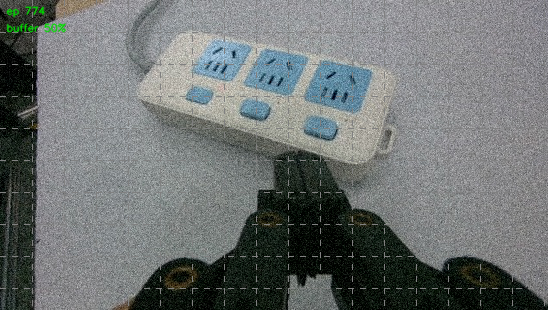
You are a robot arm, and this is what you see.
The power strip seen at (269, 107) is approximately 0.072 metres in width.
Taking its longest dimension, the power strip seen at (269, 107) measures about 0.174 metres.
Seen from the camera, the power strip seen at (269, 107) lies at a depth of 0.171 metres.
